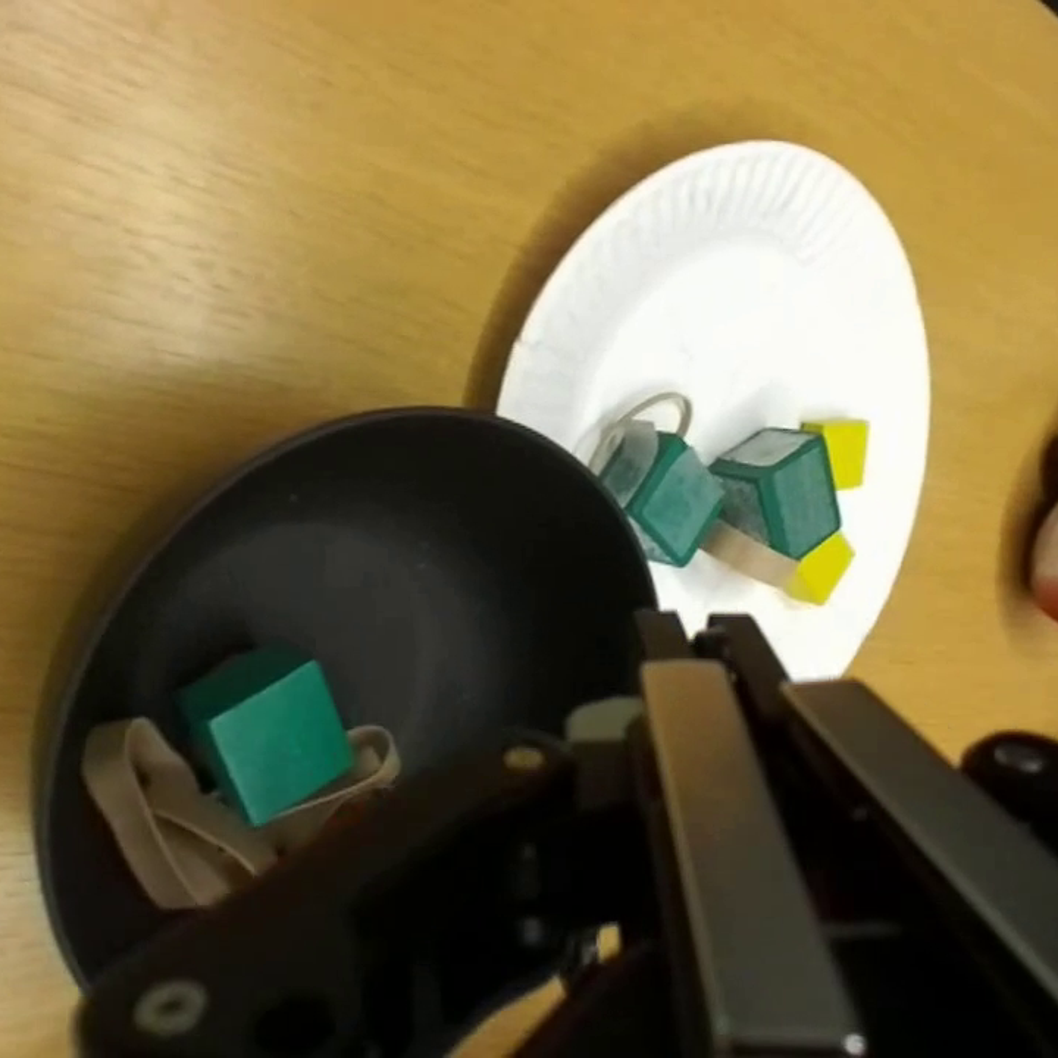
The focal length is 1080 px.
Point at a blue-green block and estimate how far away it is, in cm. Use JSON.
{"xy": [256, 707], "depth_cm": 25.2}
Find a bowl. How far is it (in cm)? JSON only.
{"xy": [413, 545], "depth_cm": 30.9}
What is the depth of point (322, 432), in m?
0.225
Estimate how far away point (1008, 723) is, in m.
0.580
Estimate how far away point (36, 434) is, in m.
0.250
